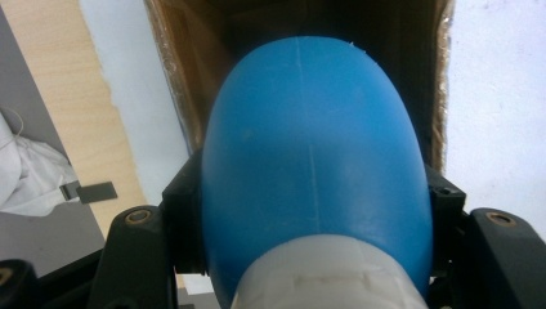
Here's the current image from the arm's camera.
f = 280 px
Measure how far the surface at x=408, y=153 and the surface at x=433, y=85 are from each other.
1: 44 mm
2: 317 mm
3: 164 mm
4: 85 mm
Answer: 1
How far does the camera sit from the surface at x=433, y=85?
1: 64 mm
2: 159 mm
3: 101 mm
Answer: 3
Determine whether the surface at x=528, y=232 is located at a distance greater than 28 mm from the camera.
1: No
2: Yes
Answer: 2
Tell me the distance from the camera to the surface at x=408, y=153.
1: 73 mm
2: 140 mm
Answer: 1
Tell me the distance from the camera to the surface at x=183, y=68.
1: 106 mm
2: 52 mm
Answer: 1
